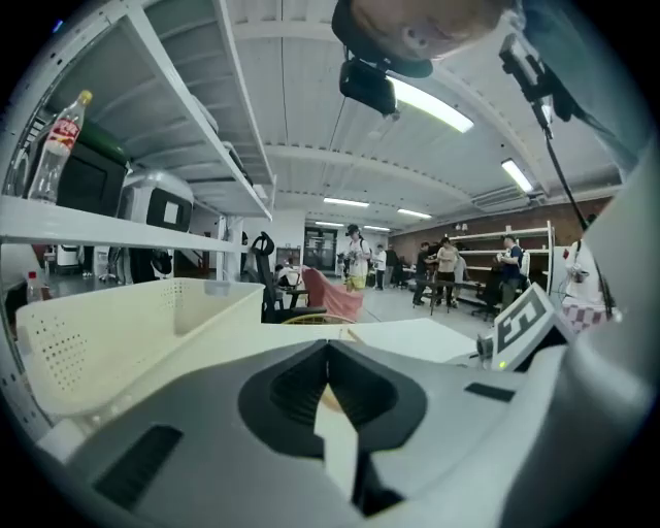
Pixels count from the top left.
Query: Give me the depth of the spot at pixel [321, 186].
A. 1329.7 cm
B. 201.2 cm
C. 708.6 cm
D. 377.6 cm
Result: D
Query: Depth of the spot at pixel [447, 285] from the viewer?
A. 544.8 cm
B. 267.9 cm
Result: B
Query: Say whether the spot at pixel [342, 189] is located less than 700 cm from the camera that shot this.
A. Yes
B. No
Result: A
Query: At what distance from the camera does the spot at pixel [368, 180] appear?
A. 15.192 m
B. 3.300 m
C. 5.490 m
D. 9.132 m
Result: B
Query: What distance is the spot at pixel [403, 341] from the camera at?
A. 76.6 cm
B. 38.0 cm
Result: B
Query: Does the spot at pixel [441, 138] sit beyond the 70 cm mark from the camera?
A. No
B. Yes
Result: B
